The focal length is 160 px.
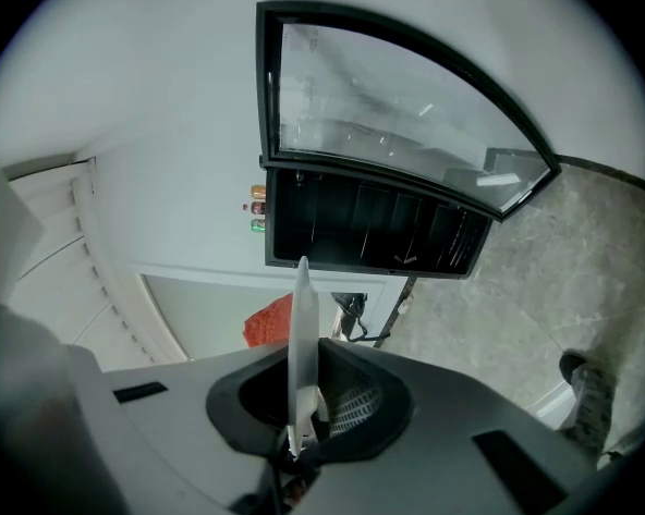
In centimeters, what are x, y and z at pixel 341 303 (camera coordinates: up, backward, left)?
(-37.0, -129.9, -15.5)

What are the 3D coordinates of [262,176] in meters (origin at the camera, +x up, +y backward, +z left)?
(0.407, -0.753, 0.302)

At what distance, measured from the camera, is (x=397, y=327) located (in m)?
1.438

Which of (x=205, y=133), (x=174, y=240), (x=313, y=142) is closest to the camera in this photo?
(x=313, y=142)

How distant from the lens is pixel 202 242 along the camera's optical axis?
0.908m

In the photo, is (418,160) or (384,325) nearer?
(418,160)

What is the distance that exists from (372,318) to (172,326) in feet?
7.484

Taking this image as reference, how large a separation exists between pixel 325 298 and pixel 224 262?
860 millimetres

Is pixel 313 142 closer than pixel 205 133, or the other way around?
pixel 313 142

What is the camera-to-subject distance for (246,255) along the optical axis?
99.2 cm

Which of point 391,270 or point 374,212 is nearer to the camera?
point 391,270

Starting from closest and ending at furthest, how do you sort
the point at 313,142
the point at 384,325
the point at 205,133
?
the point at 313,142 < the point at 205,133 < the point at 384,325

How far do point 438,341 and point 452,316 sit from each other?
0.719ft

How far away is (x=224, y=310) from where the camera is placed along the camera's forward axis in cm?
135.8

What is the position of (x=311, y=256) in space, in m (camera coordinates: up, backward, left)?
(0.004, -0.660, 0.046)

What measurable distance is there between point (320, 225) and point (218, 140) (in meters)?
0.689

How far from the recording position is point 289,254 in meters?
0.650

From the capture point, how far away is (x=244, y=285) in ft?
3.655

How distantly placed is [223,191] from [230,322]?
1284 mm

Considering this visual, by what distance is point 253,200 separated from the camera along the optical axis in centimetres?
74.4

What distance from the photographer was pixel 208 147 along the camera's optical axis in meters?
0.637

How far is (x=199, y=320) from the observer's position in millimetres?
1427

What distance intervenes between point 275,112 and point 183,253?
1092mm
